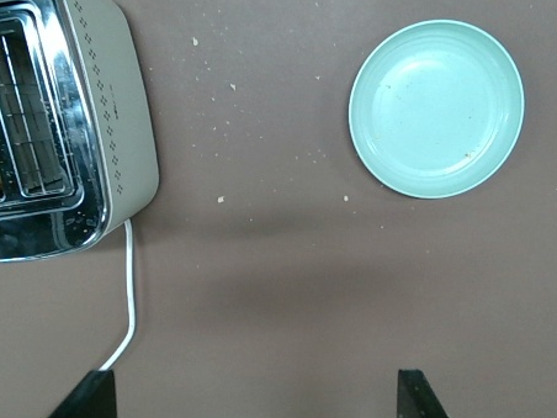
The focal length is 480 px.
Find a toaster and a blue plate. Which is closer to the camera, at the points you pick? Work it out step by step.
Toaster: pixel (44, 45), depth ≈ 36.9 cm
Blue plate: pixel (436, 95), depth ≈ 54.9 cm
Depths: 36.9 < 54.9
Answer: toaster
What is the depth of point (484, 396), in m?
0.637
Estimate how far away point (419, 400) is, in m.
0.127
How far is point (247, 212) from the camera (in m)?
0.583
